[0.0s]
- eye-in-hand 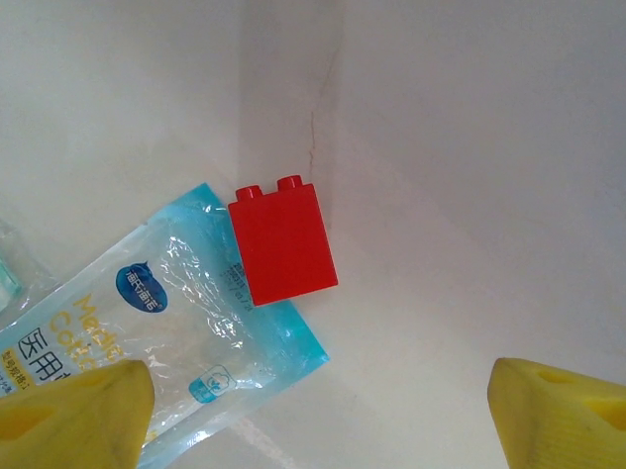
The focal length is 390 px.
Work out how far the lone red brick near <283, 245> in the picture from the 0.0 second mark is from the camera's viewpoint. Around 14.5 centimeters
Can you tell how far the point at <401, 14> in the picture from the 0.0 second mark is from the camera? Around 17.1 centimeters
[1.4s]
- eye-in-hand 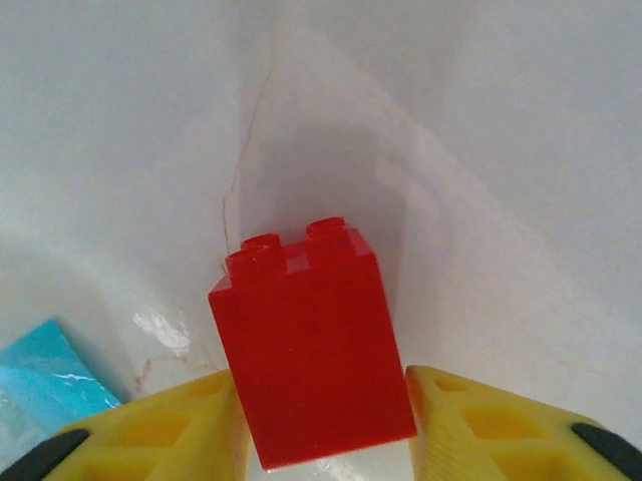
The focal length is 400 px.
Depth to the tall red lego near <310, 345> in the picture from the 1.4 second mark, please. Around 7.3 centimeters
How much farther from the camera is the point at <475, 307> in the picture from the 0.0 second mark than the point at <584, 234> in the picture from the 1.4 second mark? 7.4 centimeters
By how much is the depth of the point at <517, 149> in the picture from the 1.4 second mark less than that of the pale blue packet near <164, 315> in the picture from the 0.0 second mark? 6.2 centimeters
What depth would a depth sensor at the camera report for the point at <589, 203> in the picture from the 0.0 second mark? Around 17.8 centimeters
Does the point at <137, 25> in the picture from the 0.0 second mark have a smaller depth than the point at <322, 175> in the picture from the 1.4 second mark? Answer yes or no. No
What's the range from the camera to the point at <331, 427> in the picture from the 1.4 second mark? Around 7.6 centimeters
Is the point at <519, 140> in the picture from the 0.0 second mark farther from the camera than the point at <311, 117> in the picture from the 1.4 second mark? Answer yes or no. Yes
